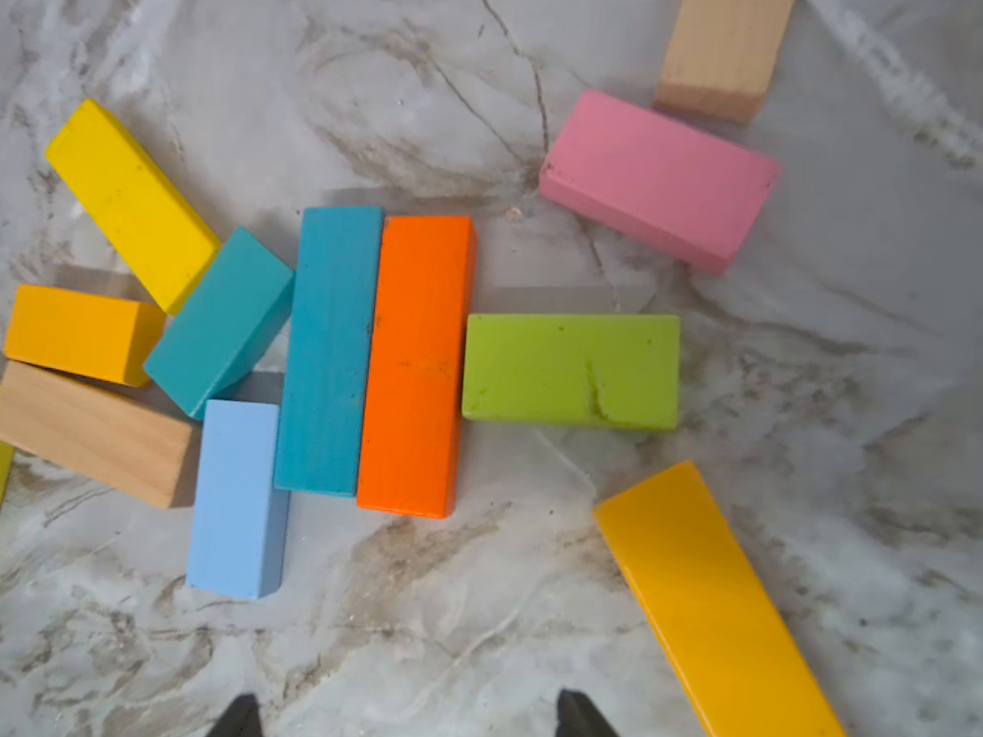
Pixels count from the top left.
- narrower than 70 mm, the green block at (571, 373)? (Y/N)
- Y
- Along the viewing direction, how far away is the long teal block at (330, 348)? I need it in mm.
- That's 180 mm.
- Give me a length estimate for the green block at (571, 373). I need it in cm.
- Looks like 6.0 cm.
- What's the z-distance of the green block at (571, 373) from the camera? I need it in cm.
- Estimated at 15.9 cm.
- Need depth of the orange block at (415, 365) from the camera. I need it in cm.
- 17.2 cm or so.
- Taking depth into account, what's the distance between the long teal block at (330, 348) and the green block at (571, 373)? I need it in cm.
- I get 7.6 cm.
